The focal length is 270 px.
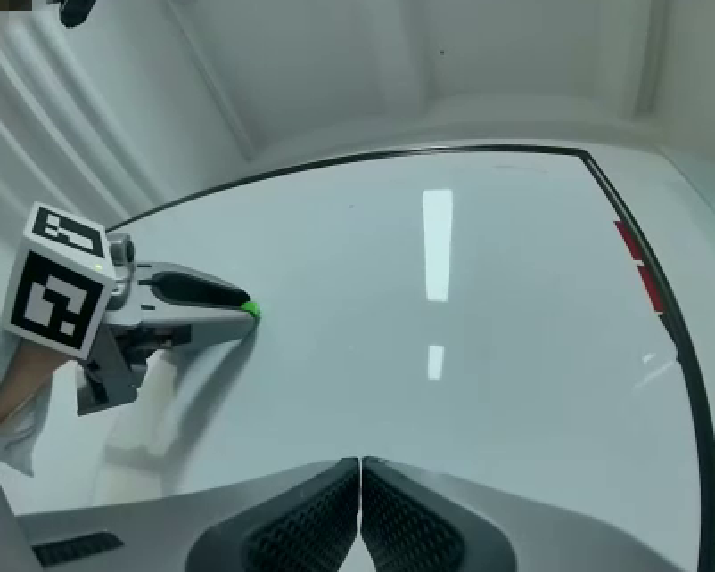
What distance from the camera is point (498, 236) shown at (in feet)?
0.83

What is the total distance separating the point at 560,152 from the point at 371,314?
0.38 m

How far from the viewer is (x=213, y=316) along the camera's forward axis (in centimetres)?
20.5

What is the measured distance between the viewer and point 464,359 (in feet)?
0.61

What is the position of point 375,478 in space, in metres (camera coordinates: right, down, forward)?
(0.007, 0.071, 0.086)

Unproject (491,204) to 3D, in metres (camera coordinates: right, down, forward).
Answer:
(0.150, -0.096, 0.288)

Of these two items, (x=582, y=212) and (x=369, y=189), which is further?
(x=369, y=189)

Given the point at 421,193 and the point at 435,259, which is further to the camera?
the point at 421,193

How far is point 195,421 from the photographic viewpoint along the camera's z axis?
8.19 inches

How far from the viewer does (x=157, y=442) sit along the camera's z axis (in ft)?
0.66

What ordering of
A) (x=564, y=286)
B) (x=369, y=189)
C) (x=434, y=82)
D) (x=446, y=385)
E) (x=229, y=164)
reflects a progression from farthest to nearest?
(x=229, y=164)
(x=434, y=82)
(x=369, y=189)
(x=564, y=286)
(x=446, y=385)

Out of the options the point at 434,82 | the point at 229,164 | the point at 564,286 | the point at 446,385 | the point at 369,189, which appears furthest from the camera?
the point at 229,164

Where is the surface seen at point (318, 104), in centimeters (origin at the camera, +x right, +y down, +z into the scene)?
(-28.7, -134.9, 184.8)

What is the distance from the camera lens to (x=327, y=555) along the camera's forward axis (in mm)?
69

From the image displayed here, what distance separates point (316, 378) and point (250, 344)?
8.2 cm

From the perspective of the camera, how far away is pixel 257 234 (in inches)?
14.38

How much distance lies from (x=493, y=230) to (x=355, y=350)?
184 mm

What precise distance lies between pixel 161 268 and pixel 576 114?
248.1 cm

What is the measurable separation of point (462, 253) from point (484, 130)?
68.81 inches

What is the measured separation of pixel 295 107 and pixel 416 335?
2236mm

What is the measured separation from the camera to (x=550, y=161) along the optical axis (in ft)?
1.05

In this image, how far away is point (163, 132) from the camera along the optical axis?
4.486 feet

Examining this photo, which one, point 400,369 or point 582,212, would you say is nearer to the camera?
point 400,369
